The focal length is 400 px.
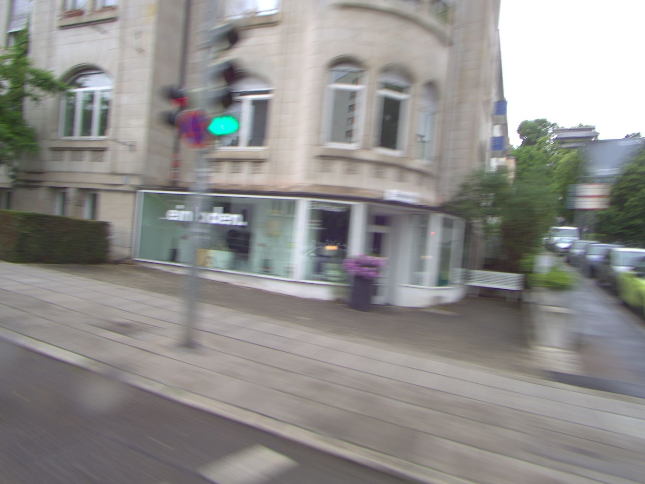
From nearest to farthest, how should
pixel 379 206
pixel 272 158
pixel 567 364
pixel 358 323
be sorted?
pixel 567 364, pixel 358 323, pixel 379 206, pixel 272 158

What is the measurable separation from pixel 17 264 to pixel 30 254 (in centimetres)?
33

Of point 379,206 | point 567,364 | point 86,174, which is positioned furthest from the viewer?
point 86,174

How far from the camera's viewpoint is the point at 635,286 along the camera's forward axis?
9435 millimetres

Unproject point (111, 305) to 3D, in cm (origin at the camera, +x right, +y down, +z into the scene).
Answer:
(-344, 100, 665)

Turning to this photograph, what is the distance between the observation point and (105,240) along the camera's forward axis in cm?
1037

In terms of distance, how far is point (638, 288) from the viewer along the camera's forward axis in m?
9.14

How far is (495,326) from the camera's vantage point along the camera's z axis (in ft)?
27.2

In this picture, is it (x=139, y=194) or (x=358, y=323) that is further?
(x=139, y=194)

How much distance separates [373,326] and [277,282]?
292cm

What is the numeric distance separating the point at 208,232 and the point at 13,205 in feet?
22.0

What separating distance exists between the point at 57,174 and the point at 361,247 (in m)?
9.61

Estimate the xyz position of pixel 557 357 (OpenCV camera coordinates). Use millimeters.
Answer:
(3617, 1711, 5906)

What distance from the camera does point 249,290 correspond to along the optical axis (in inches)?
377

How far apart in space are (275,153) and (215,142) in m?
6.45

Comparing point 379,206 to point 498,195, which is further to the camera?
point 498,195

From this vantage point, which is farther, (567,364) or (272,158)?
(272,158)

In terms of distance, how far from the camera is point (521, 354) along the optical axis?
6.12 m

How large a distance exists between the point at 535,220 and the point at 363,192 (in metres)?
5.98

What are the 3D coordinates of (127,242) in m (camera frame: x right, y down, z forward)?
(-5.31, 0.02, 11.15)

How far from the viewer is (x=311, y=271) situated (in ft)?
32.4

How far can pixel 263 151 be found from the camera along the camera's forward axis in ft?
37.0

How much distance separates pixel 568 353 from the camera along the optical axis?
5992mm
